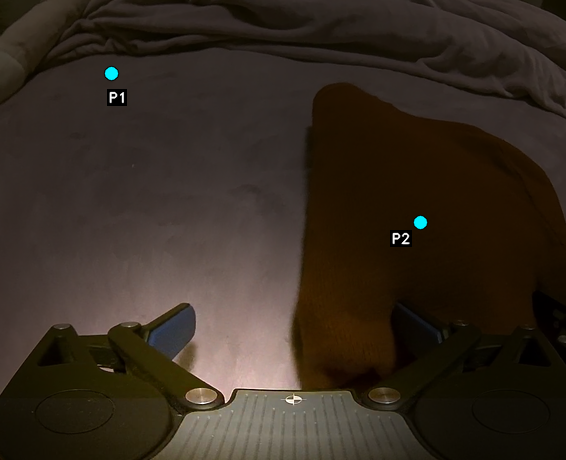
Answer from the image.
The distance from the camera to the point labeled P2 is 0.151 metres.
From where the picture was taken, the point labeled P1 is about 0.427 metres away.
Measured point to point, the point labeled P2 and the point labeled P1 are 0.529 metres apart.
